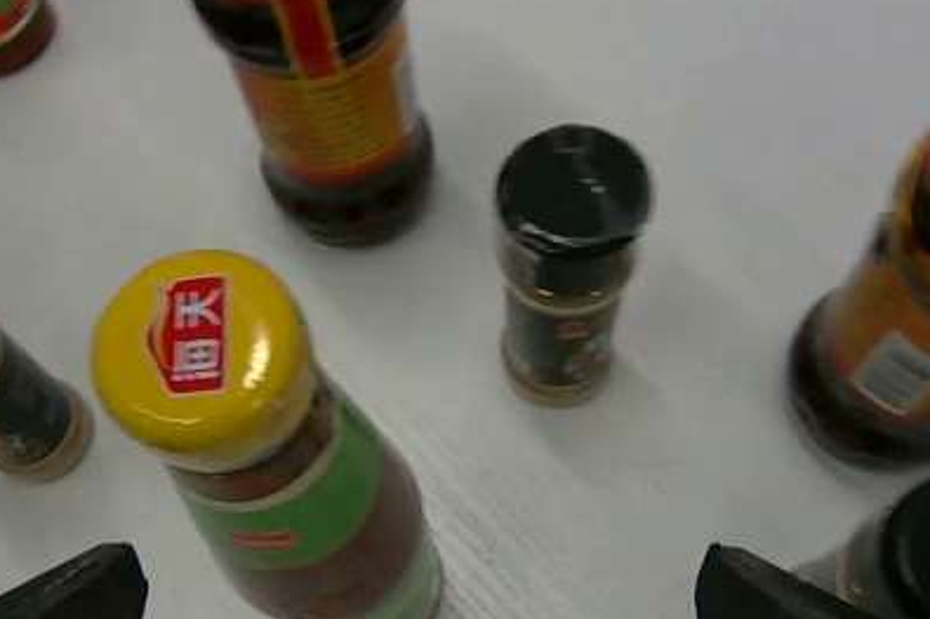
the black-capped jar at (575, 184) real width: 35 millimetres
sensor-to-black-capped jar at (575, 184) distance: 237 millimetres
